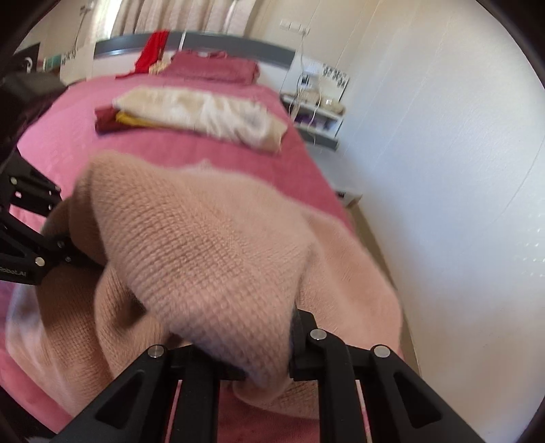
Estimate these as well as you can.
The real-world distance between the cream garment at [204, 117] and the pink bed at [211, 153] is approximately 5.0 inches.
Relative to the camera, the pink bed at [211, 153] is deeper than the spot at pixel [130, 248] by 12.5 inches.
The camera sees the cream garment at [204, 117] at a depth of 16.4 inches.
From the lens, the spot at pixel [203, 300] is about 2.6 inches away.
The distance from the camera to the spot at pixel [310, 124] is 61.6 inches.
